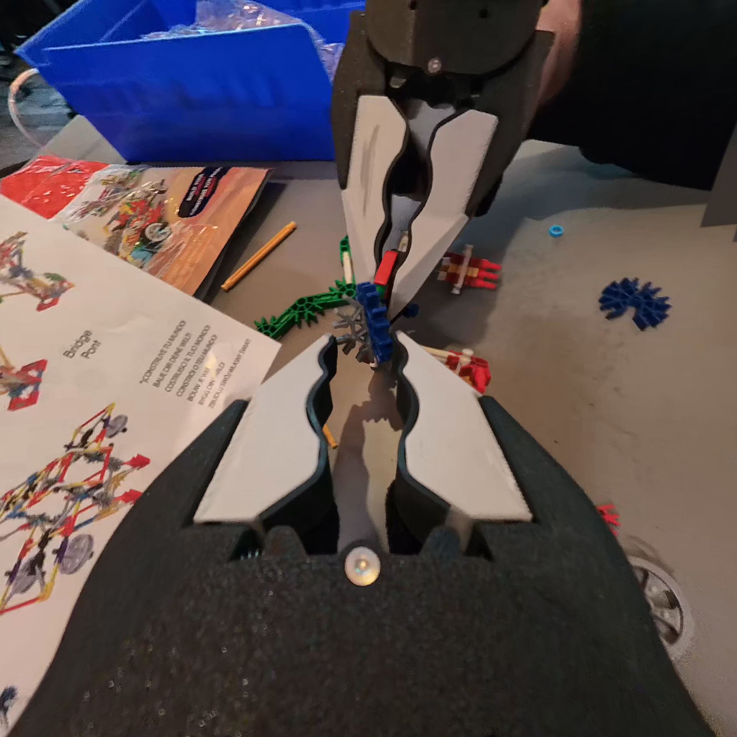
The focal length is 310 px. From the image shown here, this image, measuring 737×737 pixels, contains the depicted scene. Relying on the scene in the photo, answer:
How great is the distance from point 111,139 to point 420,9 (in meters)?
0.381

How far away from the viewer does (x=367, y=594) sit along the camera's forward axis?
48 millimetres

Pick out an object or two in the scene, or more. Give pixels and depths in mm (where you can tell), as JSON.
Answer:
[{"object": "printed instruction sheet", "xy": [119, 339], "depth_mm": 103}, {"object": "yellow rod", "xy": [259, 257], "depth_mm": 263}, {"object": "grey snowflake connector", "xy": [351, 327]}, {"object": "teal ring", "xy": [555, 230]}, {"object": "large blue snowflake connector", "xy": [634, 303], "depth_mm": 200}, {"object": "green connector chain", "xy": [303, 307]}]

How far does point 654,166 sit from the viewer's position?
23.5 centimetres

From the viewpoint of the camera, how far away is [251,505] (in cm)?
6.5

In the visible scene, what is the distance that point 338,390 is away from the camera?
207mm

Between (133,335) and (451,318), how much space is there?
181 mm

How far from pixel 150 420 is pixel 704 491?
254 mm

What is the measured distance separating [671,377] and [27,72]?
63.2cm

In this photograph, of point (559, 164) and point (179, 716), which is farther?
point (559, 164)

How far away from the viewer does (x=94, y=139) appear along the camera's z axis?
15.69 inches

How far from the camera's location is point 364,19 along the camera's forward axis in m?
0.136

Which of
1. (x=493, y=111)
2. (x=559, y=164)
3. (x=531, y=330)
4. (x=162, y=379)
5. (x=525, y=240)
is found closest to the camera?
(x=162, y=379)

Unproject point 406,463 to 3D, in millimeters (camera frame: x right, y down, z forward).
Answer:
(9, 23, 73)

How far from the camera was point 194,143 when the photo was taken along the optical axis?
0.323 meters

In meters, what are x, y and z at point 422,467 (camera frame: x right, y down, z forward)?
(0.013, 0.023, 0.072)

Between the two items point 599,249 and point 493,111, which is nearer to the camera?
point 493,111

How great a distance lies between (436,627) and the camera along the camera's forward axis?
45mm
